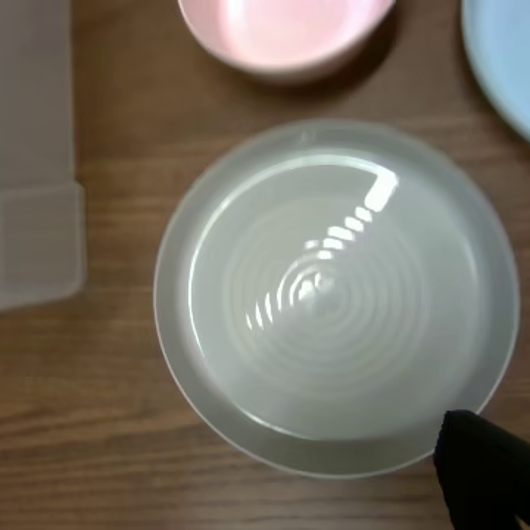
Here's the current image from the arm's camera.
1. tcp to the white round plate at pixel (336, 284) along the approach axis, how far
Roughly 16.5 cm.
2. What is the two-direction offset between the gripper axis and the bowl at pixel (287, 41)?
Aligning the claw with the bowl at pixel (287, 41) in gripper coordinates takes 4.8 cm right and 7.3 cm up.
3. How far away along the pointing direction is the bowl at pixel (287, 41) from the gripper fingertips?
Still 23.7 cm.
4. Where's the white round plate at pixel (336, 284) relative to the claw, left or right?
Right, that's it.
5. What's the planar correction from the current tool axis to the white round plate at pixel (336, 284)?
The gripper should go 7.3 cm right and 5.0 cm down.
